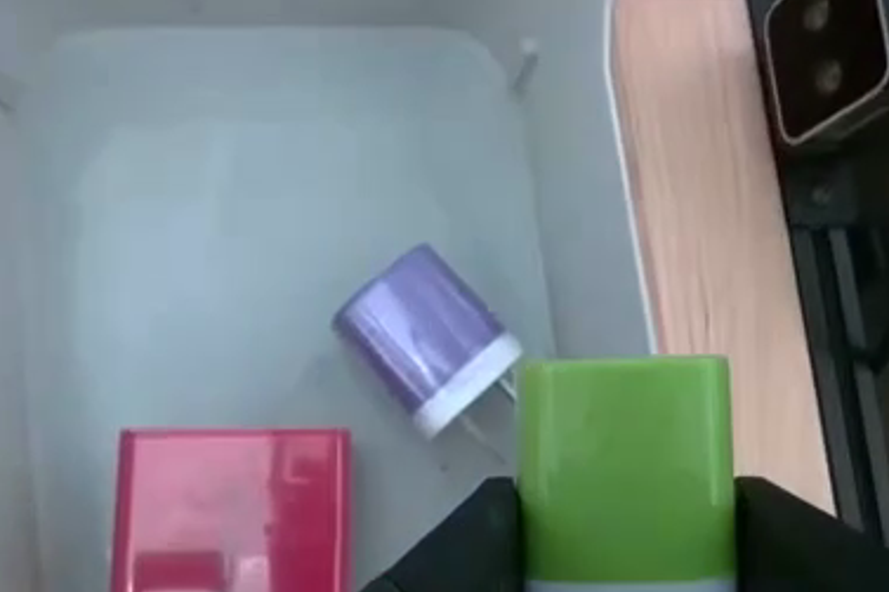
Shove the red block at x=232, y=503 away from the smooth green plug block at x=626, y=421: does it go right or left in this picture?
left
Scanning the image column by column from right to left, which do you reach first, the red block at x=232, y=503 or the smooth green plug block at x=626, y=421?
the smooth green plug block
